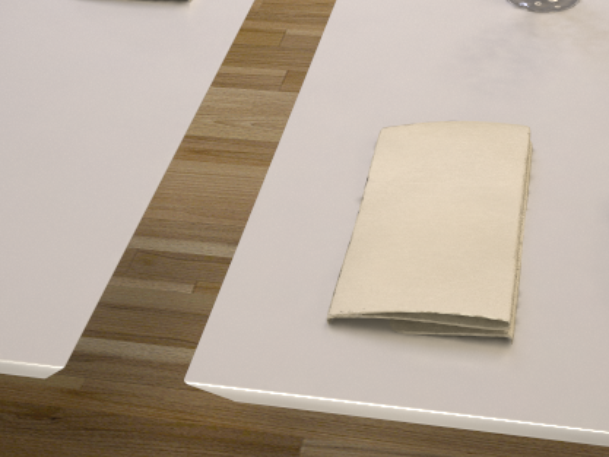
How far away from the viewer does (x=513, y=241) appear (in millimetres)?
1058

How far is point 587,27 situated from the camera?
1.38 meters

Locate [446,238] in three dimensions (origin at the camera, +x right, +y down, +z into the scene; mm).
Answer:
(116, 8, 1067)

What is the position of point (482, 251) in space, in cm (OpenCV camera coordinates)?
(14, 2, 105)

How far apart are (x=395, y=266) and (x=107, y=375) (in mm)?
1138

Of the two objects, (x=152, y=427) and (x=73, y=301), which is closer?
(x=73, y=301)

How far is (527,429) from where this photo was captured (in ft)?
3.08

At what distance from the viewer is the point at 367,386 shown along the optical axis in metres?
0.96

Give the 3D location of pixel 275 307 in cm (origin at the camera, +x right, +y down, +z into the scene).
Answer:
(-2, 6, 103)

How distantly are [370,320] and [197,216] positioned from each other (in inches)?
56.4

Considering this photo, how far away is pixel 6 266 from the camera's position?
1.09 metres

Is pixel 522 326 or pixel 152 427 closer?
pixel 522 326

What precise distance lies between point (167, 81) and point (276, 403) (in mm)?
454

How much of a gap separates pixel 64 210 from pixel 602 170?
18.9 inches

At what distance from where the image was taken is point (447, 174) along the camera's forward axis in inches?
44.8

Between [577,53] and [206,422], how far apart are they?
3.03 feet

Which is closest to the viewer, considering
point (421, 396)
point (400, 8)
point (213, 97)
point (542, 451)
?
point (421, 396)

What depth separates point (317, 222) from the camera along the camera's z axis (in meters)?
1.12

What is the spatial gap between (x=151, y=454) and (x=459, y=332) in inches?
41.4

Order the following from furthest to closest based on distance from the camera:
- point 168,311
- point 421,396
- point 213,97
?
point 213,97, point 168,311, point 421,396

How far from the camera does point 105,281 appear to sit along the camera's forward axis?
1.06m

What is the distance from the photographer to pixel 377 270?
1037mm

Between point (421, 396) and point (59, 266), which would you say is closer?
point (421, 396)
